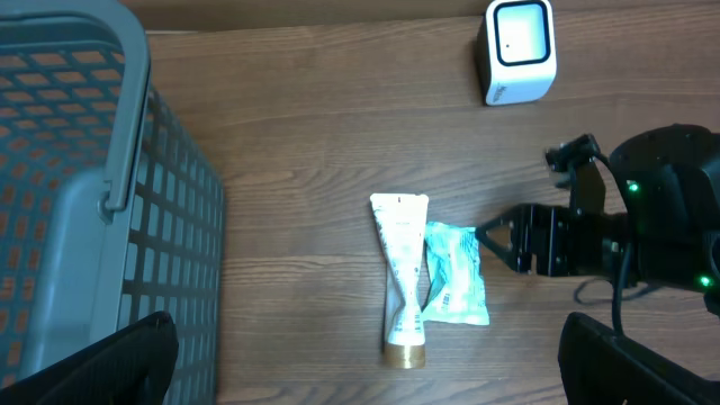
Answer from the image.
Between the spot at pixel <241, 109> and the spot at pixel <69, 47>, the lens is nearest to the spot at pixel <69, 47>.
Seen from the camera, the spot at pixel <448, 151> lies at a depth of 52.5 cm.
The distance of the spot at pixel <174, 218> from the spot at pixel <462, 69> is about 45.4 cm.
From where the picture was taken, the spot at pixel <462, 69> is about 55.9 cm away.
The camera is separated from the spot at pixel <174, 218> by 33.5 cm.
